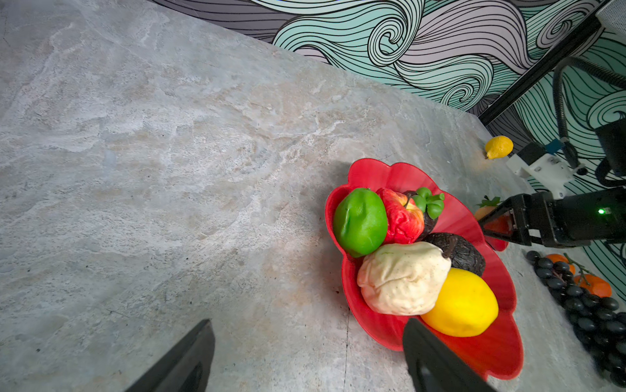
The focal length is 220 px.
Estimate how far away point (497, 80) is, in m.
0.68
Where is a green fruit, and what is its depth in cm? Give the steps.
Pixel: (359, 222)
Edges: (339, 244), (382, 201)
Span in pixels = √((382 − 339)² + (244 − 201)²) = 61 px
Real span ≈ 5.8 cm
Depth = focal length × real span ÷ span in pixels = 220 × 5.8 ÷ 61 = 20.9 cm
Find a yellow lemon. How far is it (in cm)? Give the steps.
Pixel: (464, 313)
Edges: (447, 334), (482, 279)
Span in pixels = √((482 − 447)² + (334 − 279)²) = 65 px
Real span ≈ 6.6 cm
Depth = focal length × real span ÷ span in pixels = 220 × 6.6 ÷ 65 = 22.3 cm
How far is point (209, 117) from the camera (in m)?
0.30
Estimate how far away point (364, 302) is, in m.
0.22
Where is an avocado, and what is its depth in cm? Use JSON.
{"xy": [466, 257], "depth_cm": 26.0}
